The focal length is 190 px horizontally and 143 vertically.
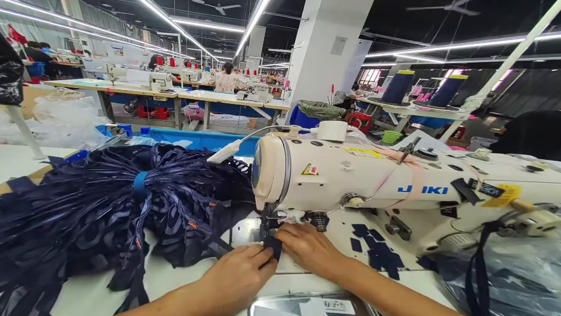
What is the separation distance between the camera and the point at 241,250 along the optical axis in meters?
0.29

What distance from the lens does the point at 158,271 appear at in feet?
0.90

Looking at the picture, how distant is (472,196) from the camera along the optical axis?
0.973 feet

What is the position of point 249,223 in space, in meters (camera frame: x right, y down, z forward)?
(-0.064, 0.169, 0.391)

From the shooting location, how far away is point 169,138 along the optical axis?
2.591 ft

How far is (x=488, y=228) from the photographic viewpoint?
358 millimetres

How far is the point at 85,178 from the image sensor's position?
0.922ft

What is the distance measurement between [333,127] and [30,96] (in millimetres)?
1094

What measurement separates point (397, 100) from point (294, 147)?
48.6 cm

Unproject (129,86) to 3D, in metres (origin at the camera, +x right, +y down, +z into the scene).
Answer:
(-1.490, -0.925, 1.639)

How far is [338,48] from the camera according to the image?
2366 millimetres

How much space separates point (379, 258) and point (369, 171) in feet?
0.85

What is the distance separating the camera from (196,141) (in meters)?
0.81

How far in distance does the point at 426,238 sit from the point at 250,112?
7.064 feet

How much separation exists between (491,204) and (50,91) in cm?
132.8

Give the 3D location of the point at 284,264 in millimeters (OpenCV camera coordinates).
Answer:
(3, 225, 333)

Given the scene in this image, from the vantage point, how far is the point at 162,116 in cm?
308.7
